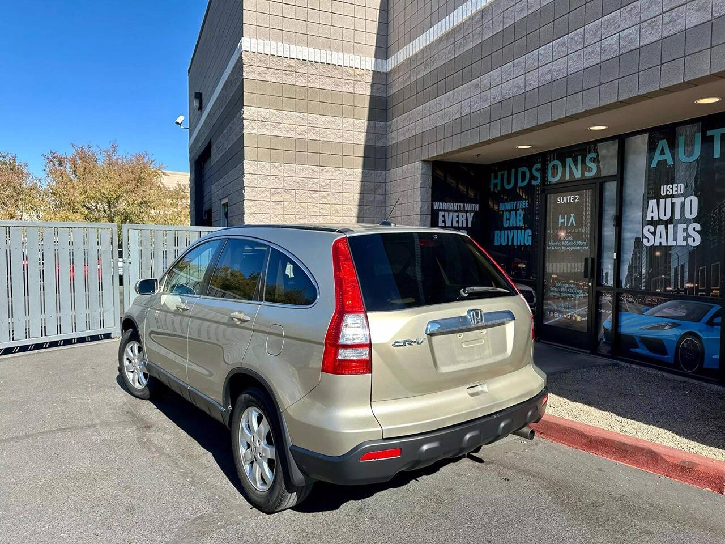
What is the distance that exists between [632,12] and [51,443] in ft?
23.2

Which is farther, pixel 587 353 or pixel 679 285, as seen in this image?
pixel 587 353

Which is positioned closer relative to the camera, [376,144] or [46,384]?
[46,384]

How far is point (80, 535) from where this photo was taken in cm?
299

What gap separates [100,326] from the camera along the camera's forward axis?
27.7ft

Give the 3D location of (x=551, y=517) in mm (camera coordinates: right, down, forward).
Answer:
(1187, 1535, 3193)

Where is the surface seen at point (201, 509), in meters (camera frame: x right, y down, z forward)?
(-1.03, 1.52, 3.28)

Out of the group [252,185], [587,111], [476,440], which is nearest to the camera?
[476,440]

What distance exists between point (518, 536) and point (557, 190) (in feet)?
19.8

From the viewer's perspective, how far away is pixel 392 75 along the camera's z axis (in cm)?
1060

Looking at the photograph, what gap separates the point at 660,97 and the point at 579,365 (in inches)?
131

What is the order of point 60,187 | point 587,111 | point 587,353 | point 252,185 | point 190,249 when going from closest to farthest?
point 190,249
point 587,111
point 587,353
point 252,185
point 60,187

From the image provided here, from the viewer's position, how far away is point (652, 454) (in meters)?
3.89

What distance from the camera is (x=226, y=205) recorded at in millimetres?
12188

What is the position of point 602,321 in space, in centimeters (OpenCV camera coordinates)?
(338, 70, 718)

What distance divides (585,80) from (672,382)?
143 inches

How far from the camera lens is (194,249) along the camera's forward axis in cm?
466

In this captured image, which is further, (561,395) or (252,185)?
(252,185)

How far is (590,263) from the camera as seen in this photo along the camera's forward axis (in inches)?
285

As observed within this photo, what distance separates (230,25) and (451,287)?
10319 millimetres

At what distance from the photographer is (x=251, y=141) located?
387 inches

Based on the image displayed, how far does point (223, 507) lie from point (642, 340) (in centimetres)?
565

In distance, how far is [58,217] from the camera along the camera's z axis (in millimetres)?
22797
